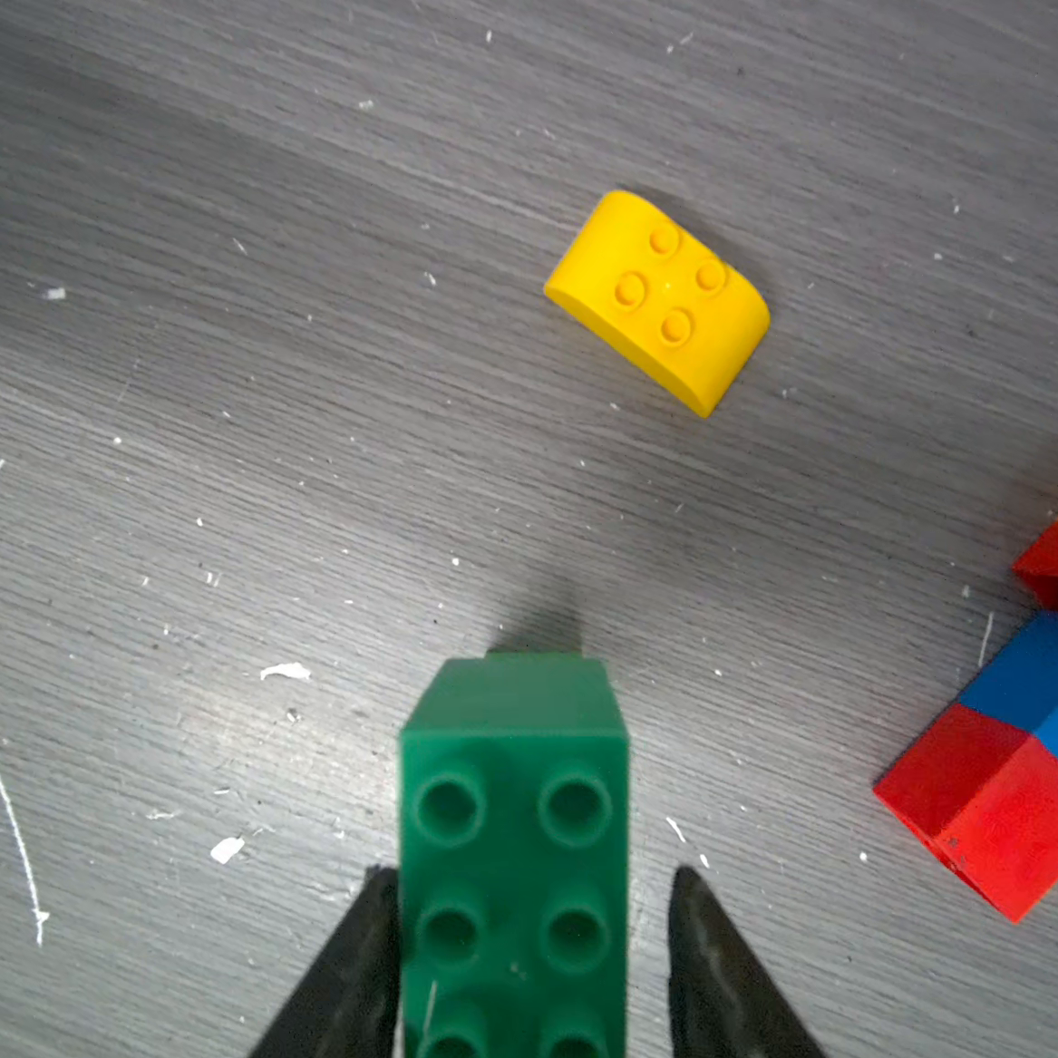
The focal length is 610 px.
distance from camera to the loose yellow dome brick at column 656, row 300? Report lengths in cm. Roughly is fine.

~17 centimetres

